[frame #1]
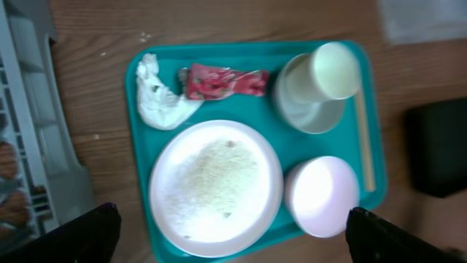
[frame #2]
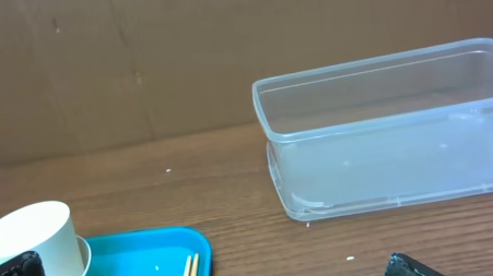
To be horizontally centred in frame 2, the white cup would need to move right.
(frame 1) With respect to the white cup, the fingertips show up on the left side of the frame.
